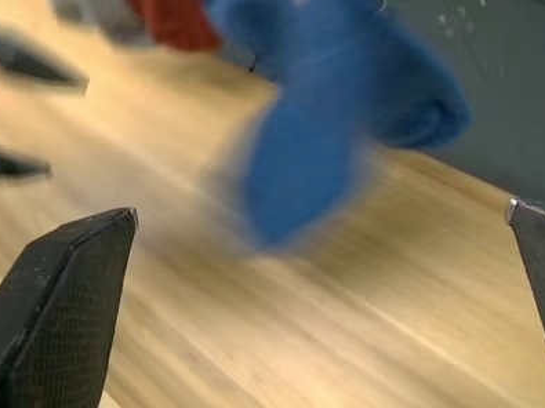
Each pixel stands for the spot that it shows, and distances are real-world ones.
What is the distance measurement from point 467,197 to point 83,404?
27.7 centimetres

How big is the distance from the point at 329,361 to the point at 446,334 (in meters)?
0.069

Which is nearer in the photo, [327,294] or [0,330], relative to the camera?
[0,330]

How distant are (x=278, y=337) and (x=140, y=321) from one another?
3.83 inches

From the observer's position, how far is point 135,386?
35.3cm

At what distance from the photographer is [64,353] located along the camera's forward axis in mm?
72

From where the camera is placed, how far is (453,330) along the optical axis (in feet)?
0.972

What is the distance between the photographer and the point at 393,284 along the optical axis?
12.50 inches

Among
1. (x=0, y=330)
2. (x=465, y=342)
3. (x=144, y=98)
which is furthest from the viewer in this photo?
(x=144, y=98)

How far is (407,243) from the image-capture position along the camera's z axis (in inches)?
12.65

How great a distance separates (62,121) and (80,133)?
0.99 inches

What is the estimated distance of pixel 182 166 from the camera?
0.402m

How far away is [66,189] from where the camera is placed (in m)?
0.432

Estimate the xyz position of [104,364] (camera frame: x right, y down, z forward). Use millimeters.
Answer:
(-27, 26, 90)

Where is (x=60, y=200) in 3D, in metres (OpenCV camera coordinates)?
(-0.169, -0.003, 0.430)

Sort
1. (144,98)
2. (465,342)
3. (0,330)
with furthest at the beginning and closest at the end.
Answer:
(144,98) > (465,342) > (0,330)

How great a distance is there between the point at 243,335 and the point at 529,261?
0.258 m

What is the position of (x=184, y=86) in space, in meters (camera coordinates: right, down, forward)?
(-0.071, -0.095, 0.429)

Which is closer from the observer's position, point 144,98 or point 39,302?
point 39,302

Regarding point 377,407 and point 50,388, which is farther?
point 377,407

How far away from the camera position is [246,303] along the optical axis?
0.348m

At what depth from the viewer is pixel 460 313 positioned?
29.7 centimetres

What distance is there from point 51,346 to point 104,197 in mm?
363
